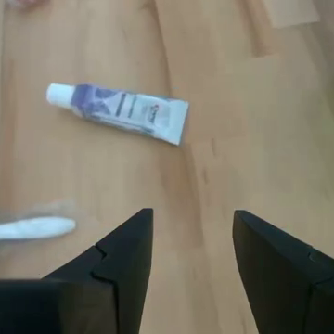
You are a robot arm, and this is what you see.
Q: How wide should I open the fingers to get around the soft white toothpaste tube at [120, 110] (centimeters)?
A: 2.7
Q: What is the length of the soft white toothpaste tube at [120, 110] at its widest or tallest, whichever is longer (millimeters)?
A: 101
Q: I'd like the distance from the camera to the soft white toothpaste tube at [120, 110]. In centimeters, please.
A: 21.4
